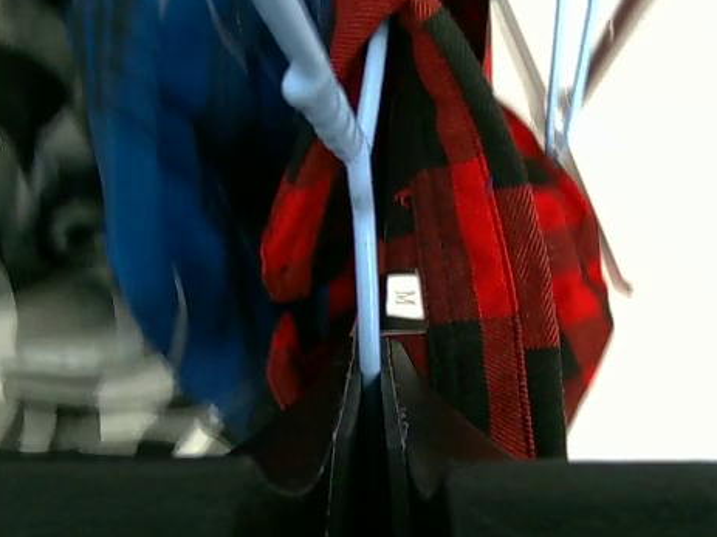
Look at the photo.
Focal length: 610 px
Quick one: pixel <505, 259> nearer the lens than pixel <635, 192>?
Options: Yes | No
Yes

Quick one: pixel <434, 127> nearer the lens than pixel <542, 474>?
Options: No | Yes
No

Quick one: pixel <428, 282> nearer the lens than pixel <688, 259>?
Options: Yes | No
Yes

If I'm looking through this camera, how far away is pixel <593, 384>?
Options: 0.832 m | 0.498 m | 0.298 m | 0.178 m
0.498 m

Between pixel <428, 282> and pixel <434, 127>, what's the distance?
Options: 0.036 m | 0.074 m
0.036 m

